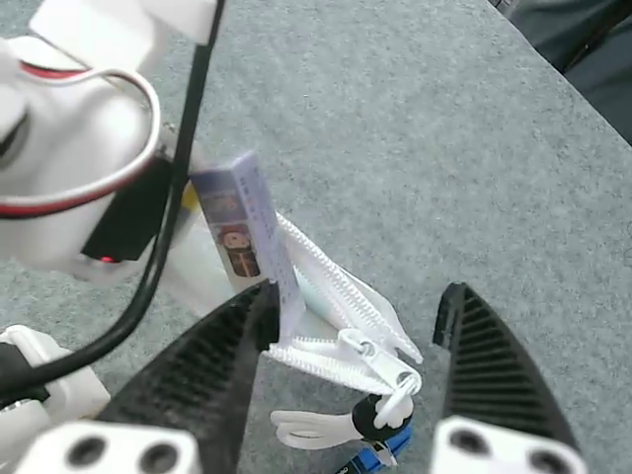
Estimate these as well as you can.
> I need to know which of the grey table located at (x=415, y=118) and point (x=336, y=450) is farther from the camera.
the grey table located at (x=415, y=118)
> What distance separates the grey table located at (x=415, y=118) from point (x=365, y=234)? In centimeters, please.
12.6 cm
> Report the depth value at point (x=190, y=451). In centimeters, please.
7.3 cm
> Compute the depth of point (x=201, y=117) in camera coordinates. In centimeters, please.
38.4 cm
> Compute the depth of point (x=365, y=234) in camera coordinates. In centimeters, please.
36.2 cm
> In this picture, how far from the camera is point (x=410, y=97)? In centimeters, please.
41.8 cm
